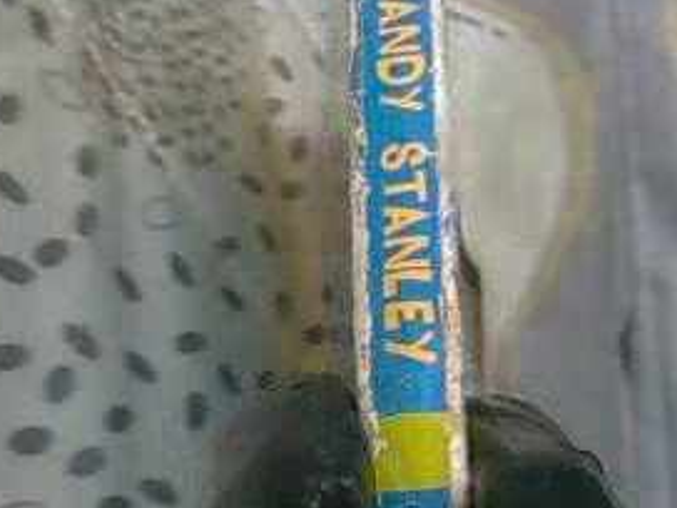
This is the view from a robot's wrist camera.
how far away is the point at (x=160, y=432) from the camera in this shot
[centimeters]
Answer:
19.4 centimetres.
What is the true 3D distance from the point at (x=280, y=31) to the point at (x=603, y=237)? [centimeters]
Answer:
Estimated: 10.3 centimetres.
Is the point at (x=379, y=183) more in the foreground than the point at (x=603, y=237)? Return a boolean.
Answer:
True
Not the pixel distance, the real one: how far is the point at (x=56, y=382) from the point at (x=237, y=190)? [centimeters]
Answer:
7.5 centimetres or so.
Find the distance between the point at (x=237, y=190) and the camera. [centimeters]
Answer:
24.1 centimetres from the camera.
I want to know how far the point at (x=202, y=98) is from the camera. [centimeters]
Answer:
Looks like 24.5 centimetres.
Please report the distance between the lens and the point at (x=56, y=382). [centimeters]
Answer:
I'd say 18.2 centimetres.
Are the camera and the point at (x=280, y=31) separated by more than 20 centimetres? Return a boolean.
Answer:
True
